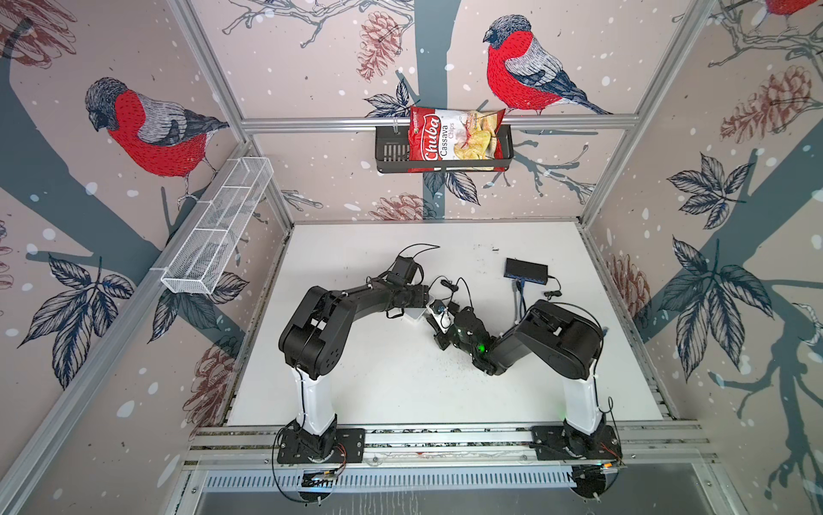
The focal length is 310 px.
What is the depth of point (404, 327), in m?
0.97
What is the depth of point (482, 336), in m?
0.78
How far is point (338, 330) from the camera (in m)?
0.51
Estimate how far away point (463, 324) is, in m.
0.76
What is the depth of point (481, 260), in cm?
112.2
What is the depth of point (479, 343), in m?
0.76
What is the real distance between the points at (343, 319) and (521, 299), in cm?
66.5
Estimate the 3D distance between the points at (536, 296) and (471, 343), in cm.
36.3
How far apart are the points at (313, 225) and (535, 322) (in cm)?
97.1
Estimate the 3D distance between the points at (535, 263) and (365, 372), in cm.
67.2
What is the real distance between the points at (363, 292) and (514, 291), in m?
0.59
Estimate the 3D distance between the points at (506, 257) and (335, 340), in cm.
75.1
